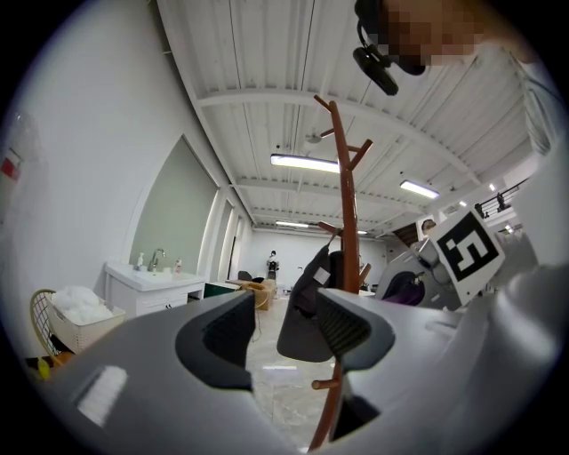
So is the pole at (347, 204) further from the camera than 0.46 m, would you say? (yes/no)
no

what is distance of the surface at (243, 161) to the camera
2.31 m

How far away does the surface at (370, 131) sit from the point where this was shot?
1.43 m

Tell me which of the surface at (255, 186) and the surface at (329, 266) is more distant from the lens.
the surface at (255, 186)

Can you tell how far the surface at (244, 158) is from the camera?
2.23 m

